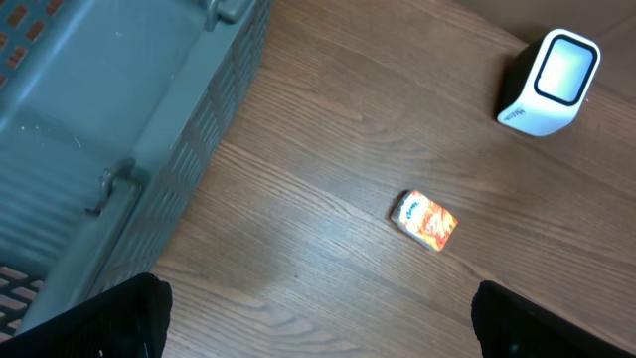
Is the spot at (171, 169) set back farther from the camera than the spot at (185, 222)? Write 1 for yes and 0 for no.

0

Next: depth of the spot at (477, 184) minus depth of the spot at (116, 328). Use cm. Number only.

39.8

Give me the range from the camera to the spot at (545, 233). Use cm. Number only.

48.0

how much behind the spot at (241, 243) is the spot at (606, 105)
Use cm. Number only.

13.0

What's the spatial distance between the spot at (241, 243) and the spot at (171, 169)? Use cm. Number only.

20.2

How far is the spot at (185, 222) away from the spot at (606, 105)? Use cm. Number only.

68.7

